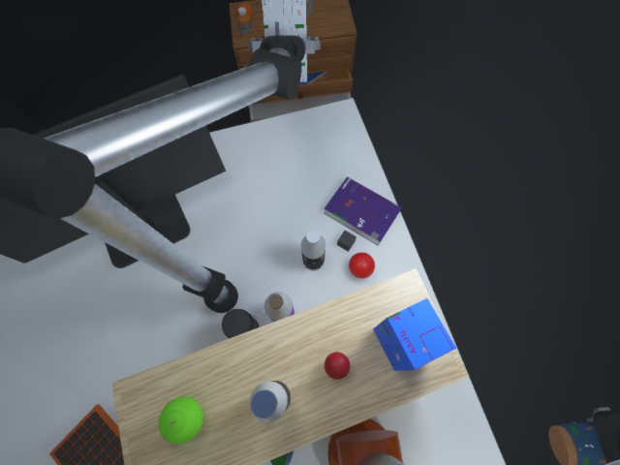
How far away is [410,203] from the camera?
6.007ft

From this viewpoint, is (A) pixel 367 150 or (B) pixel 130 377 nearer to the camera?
(B) pixel 130 377

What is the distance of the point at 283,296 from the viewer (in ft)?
2.599

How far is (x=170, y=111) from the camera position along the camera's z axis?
1.316ft

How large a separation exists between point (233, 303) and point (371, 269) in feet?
1.154

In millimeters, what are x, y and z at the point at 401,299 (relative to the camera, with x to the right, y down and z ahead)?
(153, 112, 607)

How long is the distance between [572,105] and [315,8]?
5.001ft

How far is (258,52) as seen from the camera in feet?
1.827

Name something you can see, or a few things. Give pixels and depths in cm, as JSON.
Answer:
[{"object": "bottle", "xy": [278, 306], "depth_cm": 75.4}, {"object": "jar", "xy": [238, 323], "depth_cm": 79.1}, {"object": "ball", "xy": [337, 365], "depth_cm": 53.3}]

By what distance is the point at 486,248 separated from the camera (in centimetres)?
173.9

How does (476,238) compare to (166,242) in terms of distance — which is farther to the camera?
(476,238)

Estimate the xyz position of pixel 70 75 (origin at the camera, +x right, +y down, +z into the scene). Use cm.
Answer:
(-143.4, -94.2, 217.4)

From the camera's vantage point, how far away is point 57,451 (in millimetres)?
796

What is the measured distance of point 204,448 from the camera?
20.95 inches

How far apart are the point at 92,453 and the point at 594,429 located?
1001mm

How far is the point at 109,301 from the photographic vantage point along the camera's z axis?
3.060ft

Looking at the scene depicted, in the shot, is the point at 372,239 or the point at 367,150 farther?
the point at 367,150

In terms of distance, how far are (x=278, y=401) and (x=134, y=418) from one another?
0.258m
